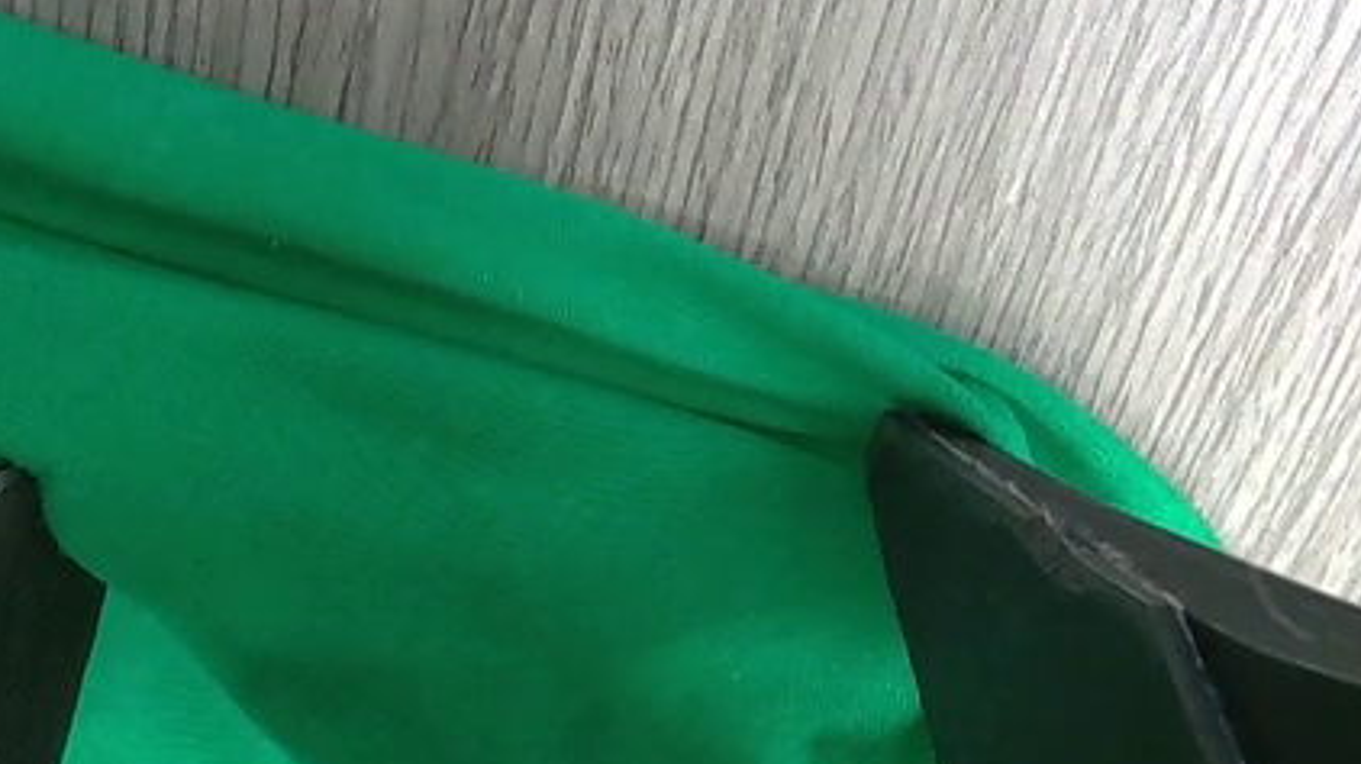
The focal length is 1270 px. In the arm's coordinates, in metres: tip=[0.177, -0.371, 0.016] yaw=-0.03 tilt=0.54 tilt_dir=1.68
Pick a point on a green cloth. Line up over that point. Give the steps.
Green cloth: at (501, 723)
Where the gripper would land: (522, 432)
Error right in the picture ≈ -0.002 m
Error up in the picture ≈ -0.034 m
Picture right, in the arm's axes = (cos(yaw), sin(yaw)) = (cos(-0.03), sin(-0.03)) = (1.000, -0.030)
Picture up, in the arm's axes = (-sin(yaw), cos(yaw)) = (0.030, 1.000)
Move = error right · picture right + error up · picture up = -0.002 · (1.000, -0.030) + (-0.034) · (0.030, 1.000) = (-0.003, -0.034) m
New position = tip + move = (0.177, -0.371) + (-0.003, -0.034) = (0.174, -0.405) m
Distance to move = √((-0.003)² + (-0.034)²) = 0.034 m
Already lined up (within 0.02 m)? 0.034 ≥ 0.02, so no
